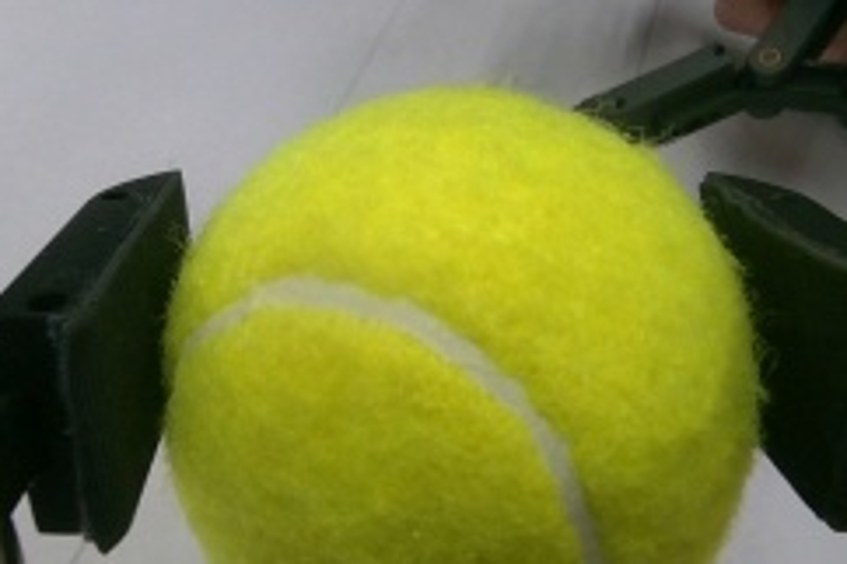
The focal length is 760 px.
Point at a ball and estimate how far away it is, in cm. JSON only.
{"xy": [460, 380], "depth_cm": 7.0}
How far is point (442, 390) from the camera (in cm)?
7.0
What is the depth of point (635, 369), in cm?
7.2
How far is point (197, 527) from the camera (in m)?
0.087
